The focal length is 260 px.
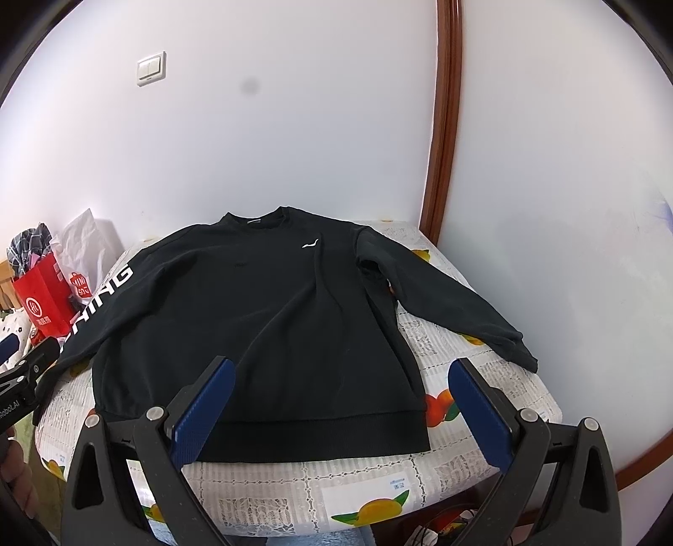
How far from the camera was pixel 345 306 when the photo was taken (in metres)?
0.448

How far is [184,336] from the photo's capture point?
14.58 inches

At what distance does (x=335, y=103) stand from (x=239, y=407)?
717 millimetres

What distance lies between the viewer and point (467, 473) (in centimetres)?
23.0

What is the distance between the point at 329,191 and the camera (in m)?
0.723

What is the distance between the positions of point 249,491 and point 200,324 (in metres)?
0.291

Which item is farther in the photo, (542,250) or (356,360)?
(542,250)

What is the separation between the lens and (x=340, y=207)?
760 mm

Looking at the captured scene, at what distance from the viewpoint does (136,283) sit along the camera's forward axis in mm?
442

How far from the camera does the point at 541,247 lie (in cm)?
43.4

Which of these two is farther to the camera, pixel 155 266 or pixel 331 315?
pixel 155 266

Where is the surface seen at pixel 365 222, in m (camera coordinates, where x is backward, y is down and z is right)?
(-0.786, -0.190, 0.071)

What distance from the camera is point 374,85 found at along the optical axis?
557mm

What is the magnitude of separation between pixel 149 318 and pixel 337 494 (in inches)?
17.01

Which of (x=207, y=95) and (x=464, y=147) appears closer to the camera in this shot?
(x=207, y=95)

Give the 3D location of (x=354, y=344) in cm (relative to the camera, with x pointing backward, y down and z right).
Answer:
(-37.7, 9.0, 1.8)

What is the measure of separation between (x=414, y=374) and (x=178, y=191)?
2.458ft

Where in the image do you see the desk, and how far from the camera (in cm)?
(517, 386), 33.7 cm
